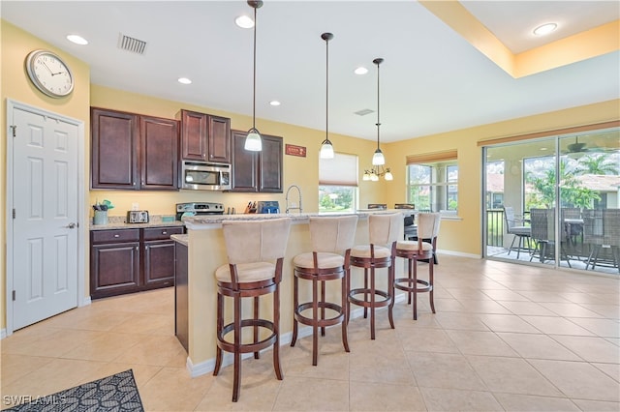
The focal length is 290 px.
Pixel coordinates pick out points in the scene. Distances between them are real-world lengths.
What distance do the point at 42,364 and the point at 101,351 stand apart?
35cm

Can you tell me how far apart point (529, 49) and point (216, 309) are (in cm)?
425

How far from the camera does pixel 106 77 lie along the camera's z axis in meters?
3.57

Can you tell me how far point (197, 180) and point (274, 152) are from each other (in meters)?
1.50

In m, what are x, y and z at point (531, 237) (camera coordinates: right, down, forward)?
(4.04, 0.57, 5.25)

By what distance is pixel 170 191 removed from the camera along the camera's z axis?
14.4 feet

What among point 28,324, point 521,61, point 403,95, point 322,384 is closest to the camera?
point 322,384

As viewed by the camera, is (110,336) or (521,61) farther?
(521,61)

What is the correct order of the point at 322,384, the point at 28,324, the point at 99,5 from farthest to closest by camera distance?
the point at 28,324 > the point at 99,5 > the point at 322,384

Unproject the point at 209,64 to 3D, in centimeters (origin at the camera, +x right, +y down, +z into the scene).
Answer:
(-112, -158, 320)

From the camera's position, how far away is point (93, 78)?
11.8 ft

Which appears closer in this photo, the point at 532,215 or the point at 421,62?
the point at 421,62

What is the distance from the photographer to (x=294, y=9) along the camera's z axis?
2.26 meters

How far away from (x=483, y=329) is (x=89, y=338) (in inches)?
139

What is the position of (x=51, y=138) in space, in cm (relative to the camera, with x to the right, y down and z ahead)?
(-261, -68, 291)

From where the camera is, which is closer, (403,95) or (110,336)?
(110,336)

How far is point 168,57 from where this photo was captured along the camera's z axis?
10.0 ft

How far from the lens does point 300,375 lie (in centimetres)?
198

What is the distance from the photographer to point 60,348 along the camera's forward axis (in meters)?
2.34

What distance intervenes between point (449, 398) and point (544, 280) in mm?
3632

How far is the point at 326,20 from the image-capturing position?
2404mm

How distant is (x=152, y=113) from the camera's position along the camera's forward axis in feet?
13.9

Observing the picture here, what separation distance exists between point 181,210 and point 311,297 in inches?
106
